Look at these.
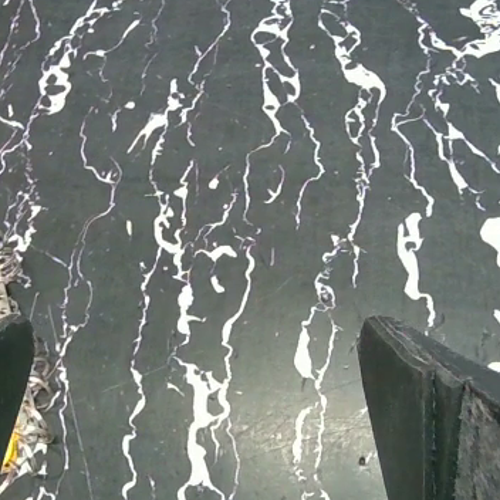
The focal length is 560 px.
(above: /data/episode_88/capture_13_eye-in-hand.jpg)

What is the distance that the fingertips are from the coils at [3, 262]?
0.241 metres
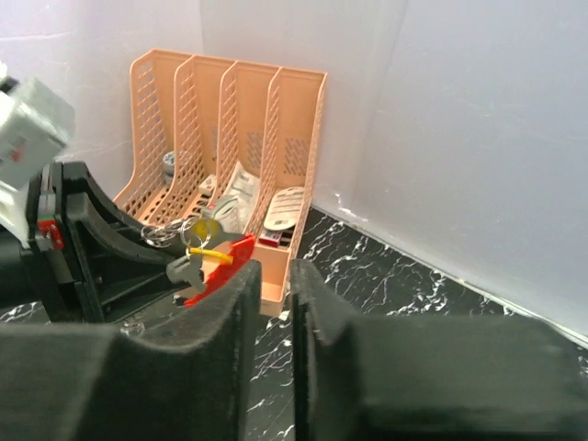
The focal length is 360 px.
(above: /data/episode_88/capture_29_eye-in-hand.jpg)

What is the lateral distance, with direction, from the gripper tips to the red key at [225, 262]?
0.043 metres to the left
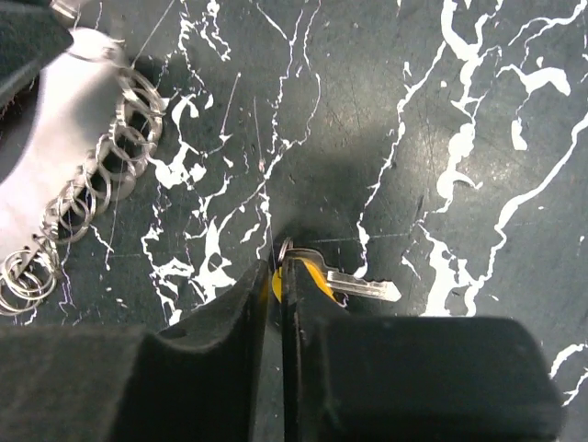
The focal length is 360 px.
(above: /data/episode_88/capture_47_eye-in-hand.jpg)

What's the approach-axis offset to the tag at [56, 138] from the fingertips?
0.060 metres
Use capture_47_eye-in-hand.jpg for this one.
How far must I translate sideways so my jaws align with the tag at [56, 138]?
0.105 metres to the left
